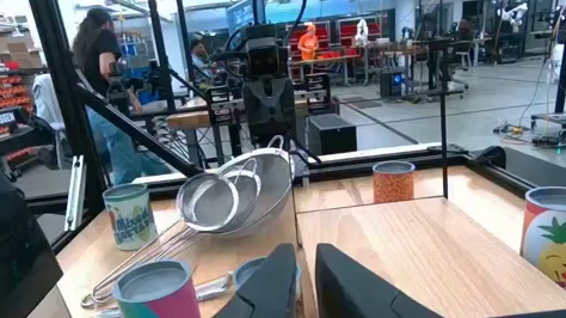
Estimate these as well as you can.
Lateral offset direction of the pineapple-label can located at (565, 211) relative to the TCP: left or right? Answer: right
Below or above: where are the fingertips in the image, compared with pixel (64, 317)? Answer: above
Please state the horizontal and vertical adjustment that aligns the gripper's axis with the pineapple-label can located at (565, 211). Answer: right: 0.258 m, down: 0.079 m
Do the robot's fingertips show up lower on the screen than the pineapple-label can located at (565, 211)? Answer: yes
